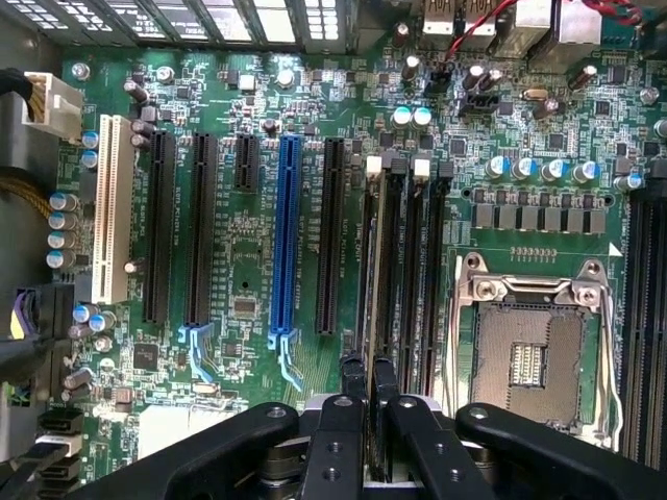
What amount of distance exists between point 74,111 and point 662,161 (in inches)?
10.61

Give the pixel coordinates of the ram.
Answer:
(377, 281)

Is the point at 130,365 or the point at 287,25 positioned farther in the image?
the point at 130,365

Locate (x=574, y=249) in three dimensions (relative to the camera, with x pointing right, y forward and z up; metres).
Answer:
(0.113, 0.190, 0.002)

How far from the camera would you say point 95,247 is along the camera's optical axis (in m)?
0.182

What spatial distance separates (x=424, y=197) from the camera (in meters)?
0.189

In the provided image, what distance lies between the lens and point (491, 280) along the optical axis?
18.8cm

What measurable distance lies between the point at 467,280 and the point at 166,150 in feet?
0.495

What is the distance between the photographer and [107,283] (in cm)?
18.3

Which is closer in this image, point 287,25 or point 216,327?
point 287,25

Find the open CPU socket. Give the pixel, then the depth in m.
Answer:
(530, 354), 0.190 m

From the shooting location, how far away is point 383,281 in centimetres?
19.1

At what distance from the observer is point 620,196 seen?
18.9 centimetres

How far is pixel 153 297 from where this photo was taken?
0.187 m

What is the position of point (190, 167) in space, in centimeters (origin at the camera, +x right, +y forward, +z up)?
(-6.8, 19.6, 4.2)

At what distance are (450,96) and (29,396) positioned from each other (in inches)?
9.08

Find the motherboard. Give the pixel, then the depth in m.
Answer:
(251, 313), 0.196 m

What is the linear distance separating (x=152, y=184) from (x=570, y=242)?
19.5 centimetres

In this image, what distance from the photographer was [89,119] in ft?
0.645

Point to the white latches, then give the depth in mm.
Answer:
(422, 165), 174 mm
